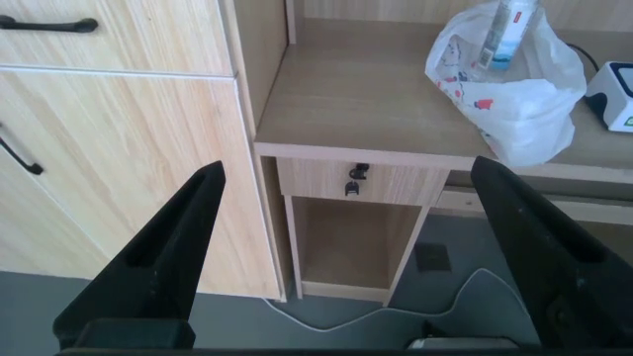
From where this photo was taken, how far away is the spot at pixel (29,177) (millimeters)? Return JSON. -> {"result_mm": 621}
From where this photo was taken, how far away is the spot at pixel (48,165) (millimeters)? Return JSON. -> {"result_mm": 589}
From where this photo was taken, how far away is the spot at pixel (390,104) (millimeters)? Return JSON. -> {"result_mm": 573}
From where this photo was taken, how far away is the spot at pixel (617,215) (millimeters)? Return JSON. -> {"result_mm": 578}
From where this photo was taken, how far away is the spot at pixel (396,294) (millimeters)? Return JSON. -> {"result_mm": 1048}
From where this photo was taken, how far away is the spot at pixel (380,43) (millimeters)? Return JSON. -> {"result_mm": 710}
